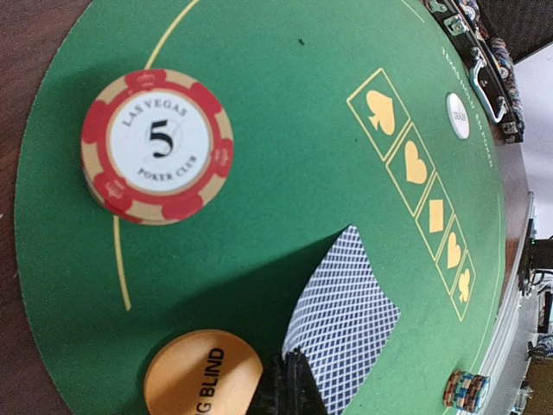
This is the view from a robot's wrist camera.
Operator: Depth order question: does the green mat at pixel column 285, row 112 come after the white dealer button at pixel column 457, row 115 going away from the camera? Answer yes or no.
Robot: No
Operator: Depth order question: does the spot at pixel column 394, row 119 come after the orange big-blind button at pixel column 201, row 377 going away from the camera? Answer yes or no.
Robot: Yes
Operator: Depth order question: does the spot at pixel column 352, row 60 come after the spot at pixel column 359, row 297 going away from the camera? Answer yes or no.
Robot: Yes
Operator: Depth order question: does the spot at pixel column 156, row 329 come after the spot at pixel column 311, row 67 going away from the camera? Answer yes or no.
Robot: No
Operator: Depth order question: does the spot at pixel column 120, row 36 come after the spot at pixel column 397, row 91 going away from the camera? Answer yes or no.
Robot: No
